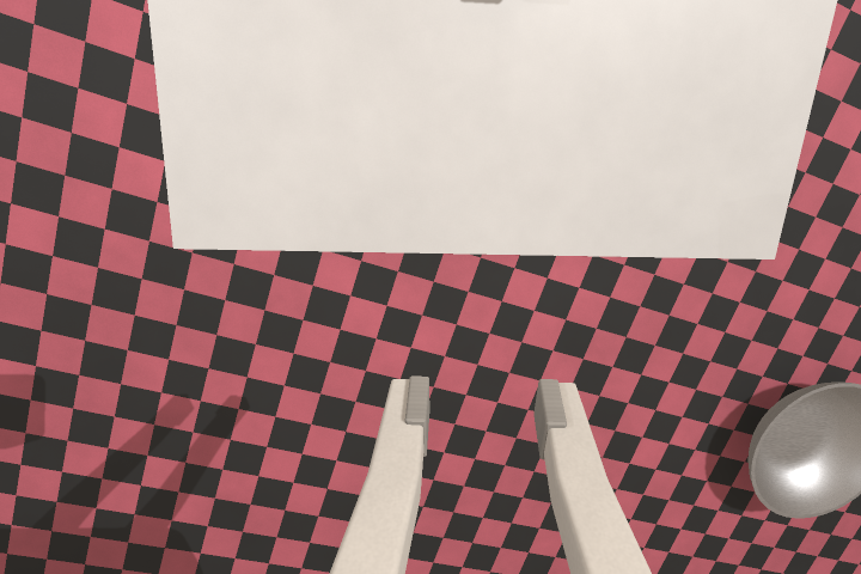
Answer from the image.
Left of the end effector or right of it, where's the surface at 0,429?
The surface at 0,429? left.
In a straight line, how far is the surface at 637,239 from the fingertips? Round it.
Close to 0.28 meters.
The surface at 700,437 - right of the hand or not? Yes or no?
yes
